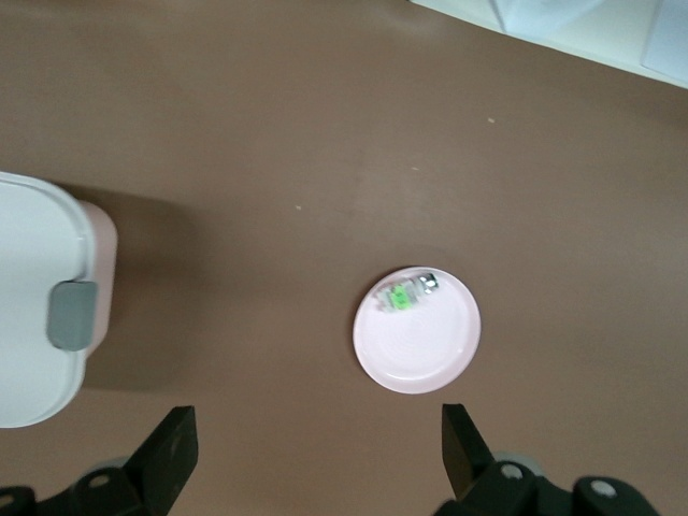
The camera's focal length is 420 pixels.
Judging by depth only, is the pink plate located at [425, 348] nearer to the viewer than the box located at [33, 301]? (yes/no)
no
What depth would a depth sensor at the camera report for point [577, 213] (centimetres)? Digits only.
61.4
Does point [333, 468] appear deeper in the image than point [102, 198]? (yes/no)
yes
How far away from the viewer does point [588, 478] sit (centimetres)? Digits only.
9.9
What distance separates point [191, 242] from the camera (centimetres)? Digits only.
53.8
